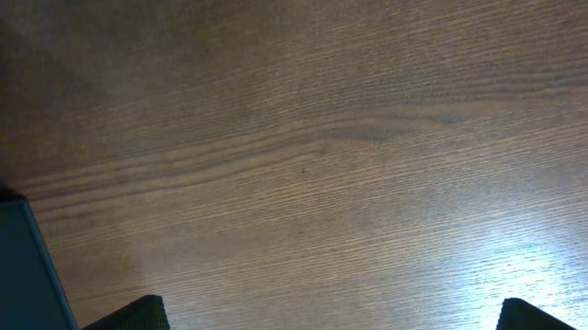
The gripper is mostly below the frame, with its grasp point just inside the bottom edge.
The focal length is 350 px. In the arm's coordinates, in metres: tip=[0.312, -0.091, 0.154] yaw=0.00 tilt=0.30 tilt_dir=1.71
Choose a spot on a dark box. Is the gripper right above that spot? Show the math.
Dark box: at (28, 275)
Spot straight below the gripper: (342, 206)
Gap right in the image ≈ -0.234 m
Gap up in the image ≈ -0.053 m
Image right, in the arm's axes = (cos(yaw), sin(yaw)) = (cos(0.00), sin(0.00)) = (1.000, 0.000)
Image up, in the arm's axes = (-sin(yaw), cos(yaw)) = (0.000, 1.000)
Move = gap right · image right + gap up · image up = -0.234 · (1.000, 0.000) + (-0.053) · (0.000, 1.000) = (-0.234, -0.053) m
New position = tip + move = (0.312, -0.091) + (-0.234, -0.053) = (0.078, -0.144) m
Length of the move = √((-0.234)² + (-0.053)²) = 0.240 m
Lined up (within 0.02 m)? 0.240 ≥ 0.02, so no
